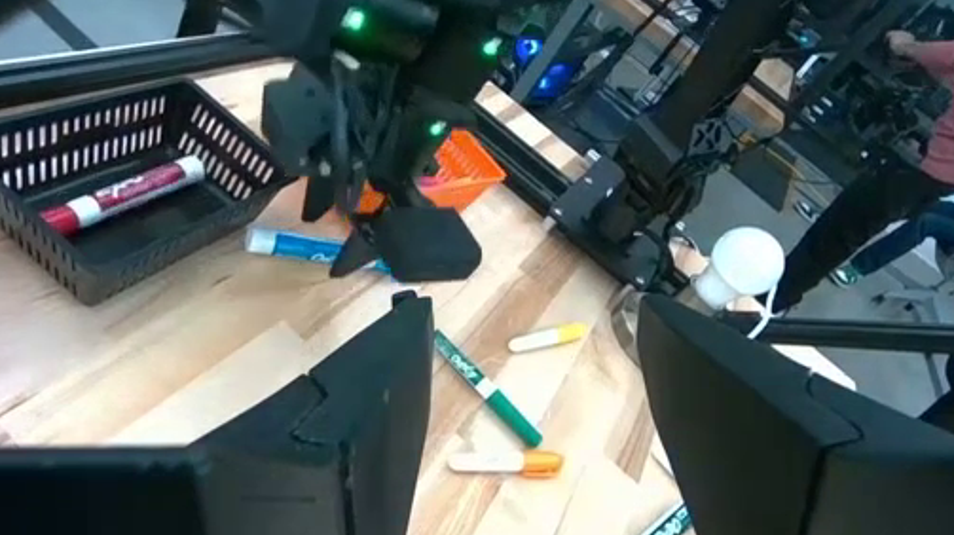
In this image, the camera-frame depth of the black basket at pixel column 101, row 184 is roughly 39.3 cm.
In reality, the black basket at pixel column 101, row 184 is 14.9 cm wide.
